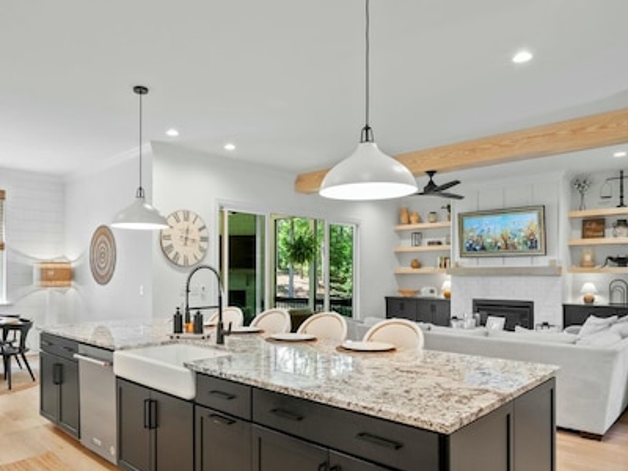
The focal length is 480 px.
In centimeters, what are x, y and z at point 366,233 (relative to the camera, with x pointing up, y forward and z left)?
(2, 862, -91)

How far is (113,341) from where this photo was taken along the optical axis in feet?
10.2

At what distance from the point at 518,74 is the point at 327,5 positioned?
1.79 m

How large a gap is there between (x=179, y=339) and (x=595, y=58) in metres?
3.44

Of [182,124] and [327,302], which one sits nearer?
[182,124]

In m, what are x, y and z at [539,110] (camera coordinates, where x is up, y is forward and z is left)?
(1.12, 4.60, -2.04)

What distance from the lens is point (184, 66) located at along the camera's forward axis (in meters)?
3.52

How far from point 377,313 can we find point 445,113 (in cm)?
483

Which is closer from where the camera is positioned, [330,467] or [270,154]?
[330,467]

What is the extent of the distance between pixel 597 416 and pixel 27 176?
7501mm

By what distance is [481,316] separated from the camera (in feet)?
24.5

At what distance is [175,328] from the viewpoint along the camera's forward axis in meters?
3.38

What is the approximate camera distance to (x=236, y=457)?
2107mm

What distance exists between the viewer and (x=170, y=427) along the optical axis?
8.16ft

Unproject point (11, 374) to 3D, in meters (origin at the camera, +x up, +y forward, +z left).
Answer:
(-1.73, 5.71, 3.77)

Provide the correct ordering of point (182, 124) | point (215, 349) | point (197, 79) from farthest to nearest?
1. point (182, 124)
2. point (197, 79)
3. point (215, 349)

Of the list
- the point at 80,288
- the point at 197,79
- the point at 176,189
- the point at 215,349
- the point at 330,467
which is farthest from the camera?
the point at 80,288

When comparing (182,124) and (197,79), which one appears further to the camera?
(182,124)

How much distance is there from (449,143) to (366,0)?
329 cm

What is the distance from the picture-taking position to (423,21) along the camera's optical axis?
293cm

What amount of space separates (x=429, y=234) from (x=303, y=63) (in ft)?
20.7

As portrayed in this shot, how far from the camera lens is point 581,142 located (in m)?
4.81

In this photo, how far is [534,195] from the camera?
24.7ft
